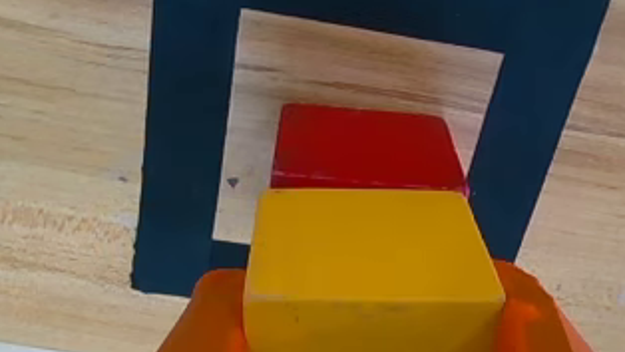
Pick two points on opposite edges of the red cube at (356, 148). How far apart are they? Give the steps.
Actual size ≈ 4.0 cm
Endpoints: (276, 145), (457, 153)
Size in pixels = √((457 − 276)² + (153 − 145)²) = 181 px
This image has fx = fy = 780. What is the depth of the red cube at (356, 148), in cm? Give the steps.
Depth = focal length × actual size ÷ size in pixels = 780 × 4.0 ÷ 181 = 17.2 cm
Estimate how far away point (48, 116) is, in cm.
19.2
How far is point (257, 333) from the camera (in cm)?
12.4
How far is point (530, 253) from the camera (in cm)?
21.1
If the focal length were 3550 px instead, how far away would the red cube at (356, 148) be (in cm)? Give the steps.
Depth = focal length × actual size ÷ size in pixels = 3550 × 4.0 ÷ 181 = 78.5 cm
